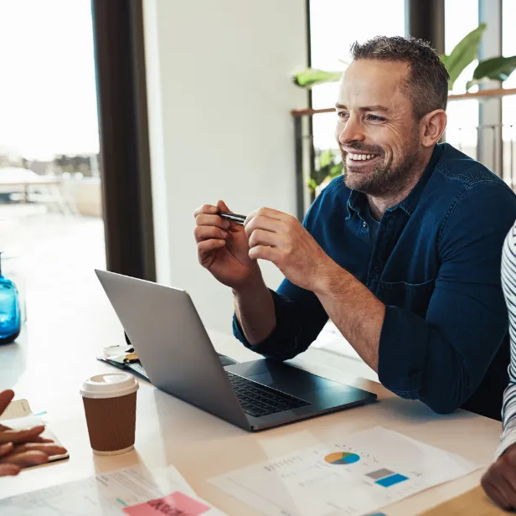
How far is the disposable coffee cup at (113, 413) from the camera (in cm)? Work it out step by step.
Edges: (108, 372), (108, 455)
True size ≈ 11.2 cm
Size in the image = 455 - 372 = 83 px
Focal length ≈ 750 px
Distance from the camera = focal length · true size / size in the image = 750 · 11.2 / 83 = 101.2 cm
